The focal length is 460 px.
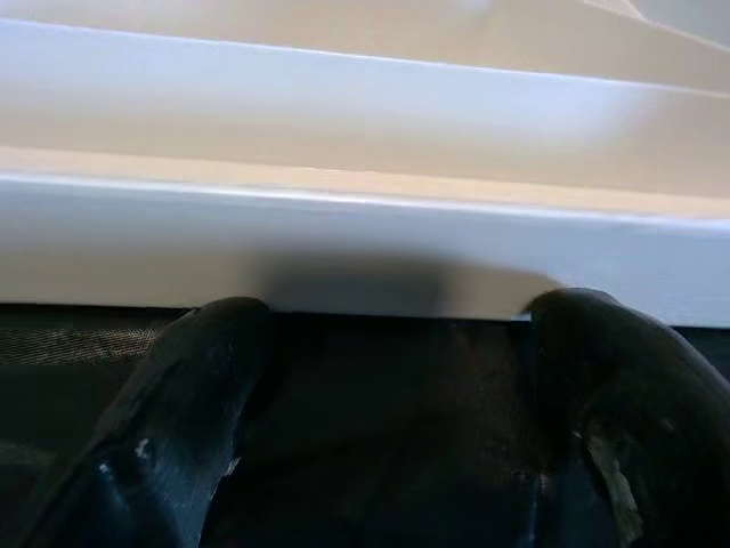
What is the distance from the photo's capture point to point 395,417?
3.54 inches

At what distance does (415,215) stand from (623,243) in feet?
0.13

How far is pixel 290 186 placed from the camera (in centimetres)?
6.8

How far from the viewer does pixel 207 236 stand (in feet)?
0.25

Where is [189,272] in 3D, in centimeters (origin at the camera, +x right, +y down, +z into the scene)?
(-3.2, 0.1, 8.5)

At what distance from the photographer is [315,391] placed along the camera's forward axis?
3.62 inches

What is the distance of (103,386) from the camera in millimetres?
86

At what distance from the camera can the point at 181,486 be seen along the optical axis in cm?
6.3

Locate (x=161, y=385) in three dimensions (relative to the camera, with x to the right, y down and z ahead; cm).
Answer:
(-2.8, 1.6, 6.3)

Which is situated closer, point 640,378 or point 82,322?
point 640,378

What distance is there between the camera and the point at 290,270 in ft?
0.27

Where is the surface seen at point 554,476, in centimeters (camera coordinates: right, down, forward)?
(3.6, 3.9, 8.5)

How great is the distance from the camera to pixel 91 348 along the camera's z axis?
0.09 m

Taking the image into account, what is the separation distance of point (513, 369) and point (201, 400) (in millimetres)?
64

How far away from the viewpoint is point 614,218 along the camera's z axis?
0.07 meters

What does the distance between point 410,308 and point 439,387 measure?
0.02 meters

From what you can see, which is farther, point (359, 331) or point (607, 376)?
point (359, 331)

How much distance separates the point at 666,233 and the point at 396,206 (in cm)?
4.8

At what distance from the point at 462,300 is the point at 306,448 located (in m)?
0.04
